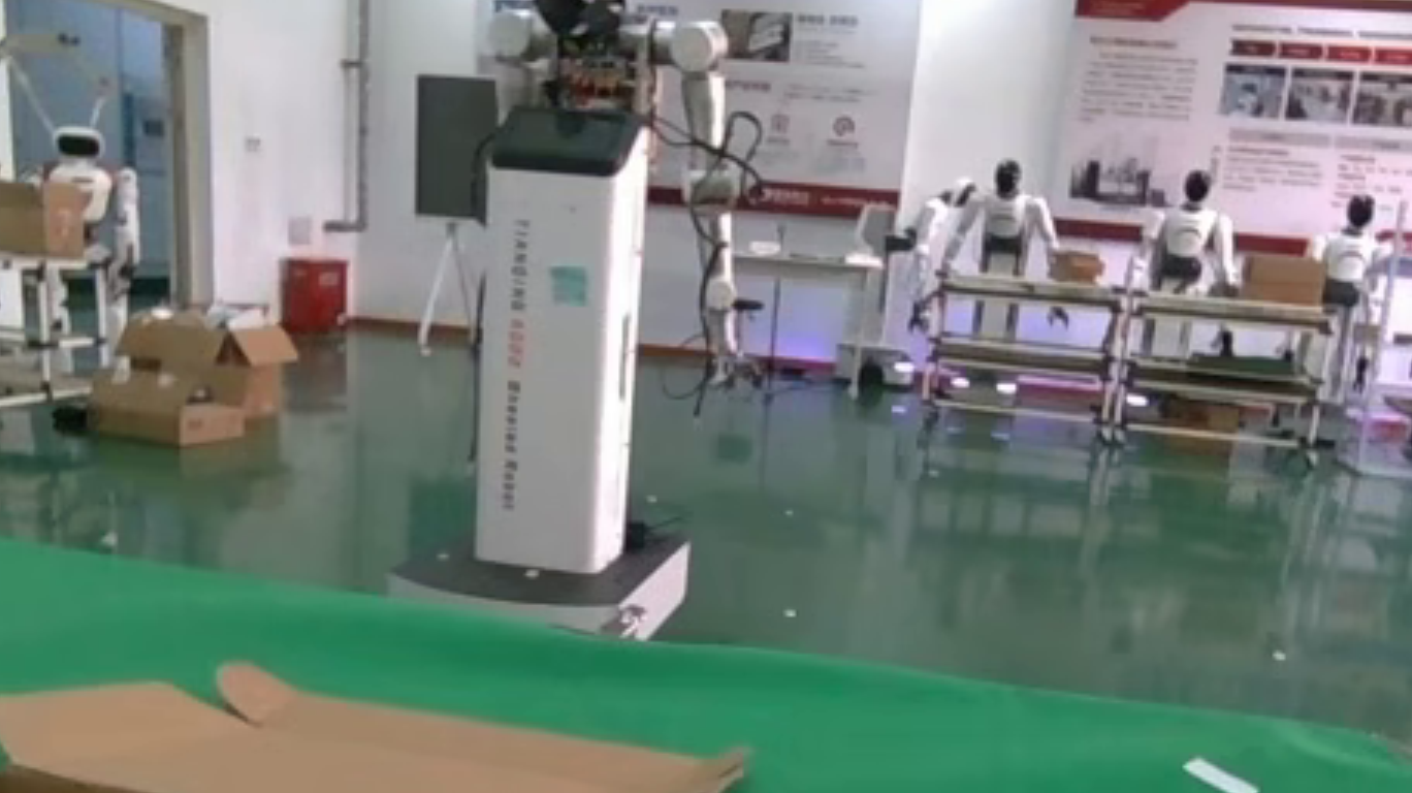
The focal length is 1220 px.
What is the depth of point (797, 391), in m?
6.467
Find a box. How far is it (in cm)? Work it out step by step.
Pixel: (1277, 277)
Endpoints: (1245, 273), (1324, 285)
Apparent size = √((1324 − 1245)² + (285 − 273)²) = 80 px
True size ≈ 36.4 cm
Depth = focal length × true size / apparent size = 1220 × 36.4 / 80 = 555.1 cm
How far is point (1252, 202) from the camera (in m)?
6.151
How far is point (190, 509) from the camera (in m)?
3.914
